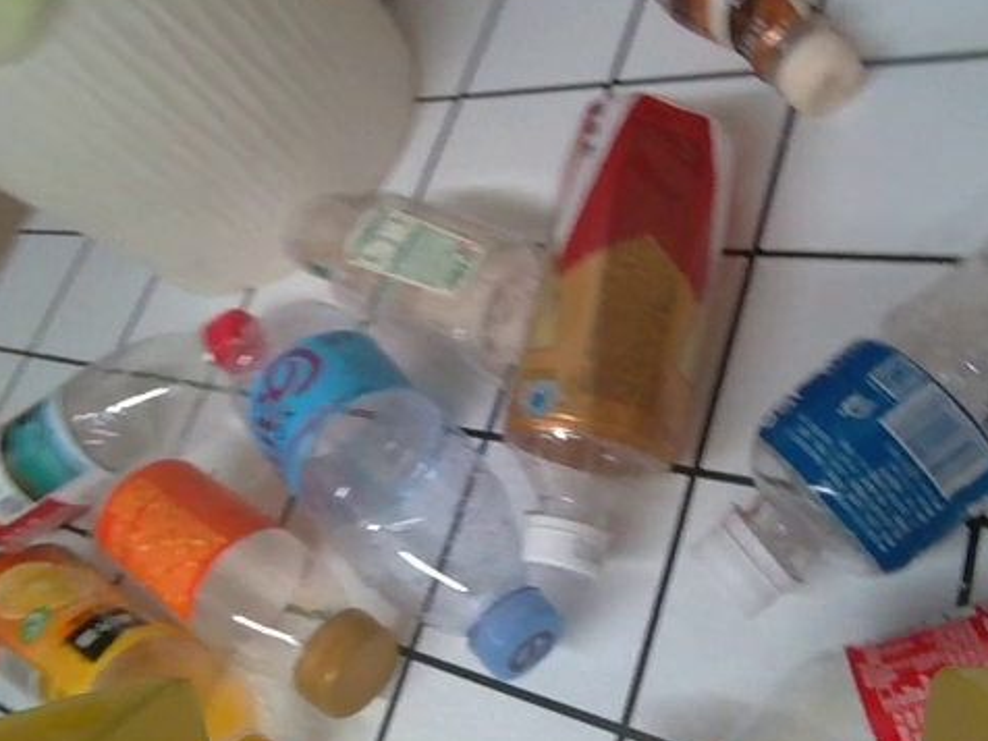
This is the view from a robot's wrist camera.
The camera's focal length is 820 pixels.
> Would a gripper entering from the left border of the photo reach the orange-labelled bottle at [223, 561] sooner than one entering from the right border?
yes
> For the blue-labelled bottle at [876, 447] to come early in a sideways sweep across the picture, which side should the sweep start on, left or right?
right
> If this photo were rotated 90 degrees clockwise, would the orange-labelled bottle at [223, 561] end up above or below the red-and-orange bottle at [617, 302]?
above
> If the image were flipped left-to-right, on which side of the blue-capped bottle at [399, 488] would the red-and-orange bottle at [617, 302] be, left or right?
left
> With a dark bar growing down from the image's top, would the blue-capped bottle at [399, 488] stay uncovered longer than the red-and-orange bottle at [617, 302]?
yes
